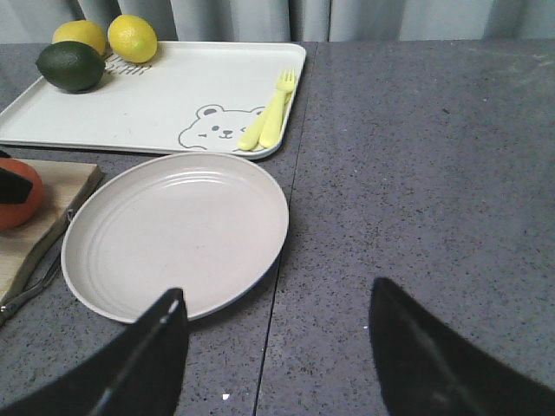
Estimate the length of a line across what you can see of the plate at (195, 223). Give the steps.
True span ≈ 19.2 cm
Edges: (62, 243), (286, 231)
Apparent span = √((286 - 62)² + (243 - 231)²) = 224 px
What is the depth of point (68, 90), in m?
0.60
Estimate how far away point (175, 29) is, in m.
0.72
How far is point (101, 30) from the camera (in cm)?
66.7
